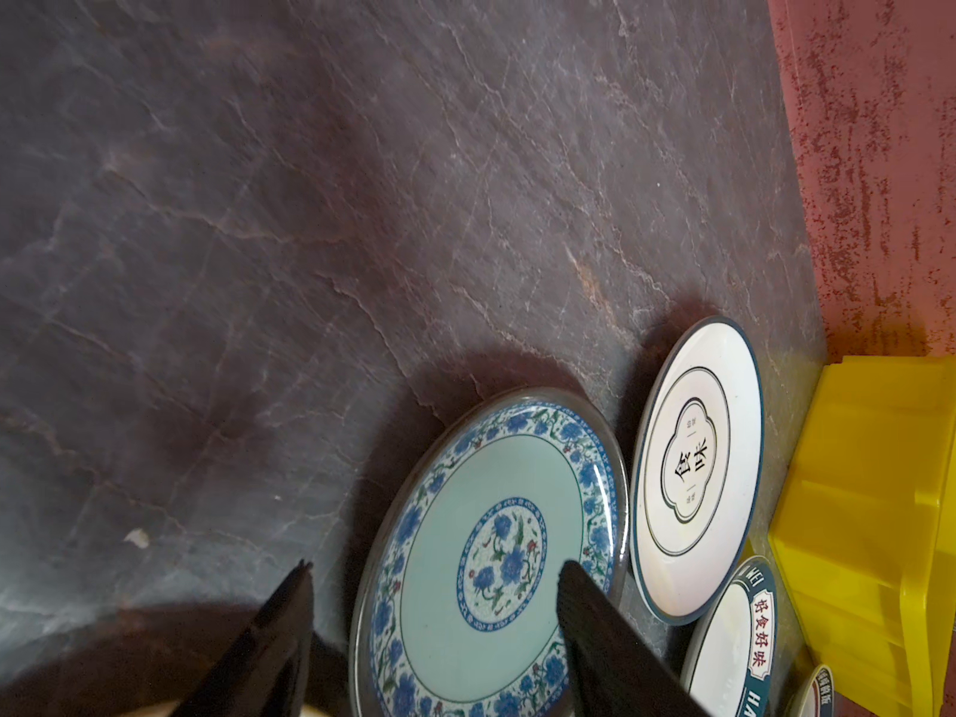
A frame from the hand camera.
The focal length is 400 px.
Input: Relative to the teal-banded plate at (725, 678), is steering to the left a move away from or toward it?
Output: away from
Input: Is a small leftward camera yaw a good way to centre the pale plate at (697, 461)?
Output: no
Input: To slide the pale plate at (697, 461) toward the centre of the photo, which side of it should I push, right or left?
Output: right
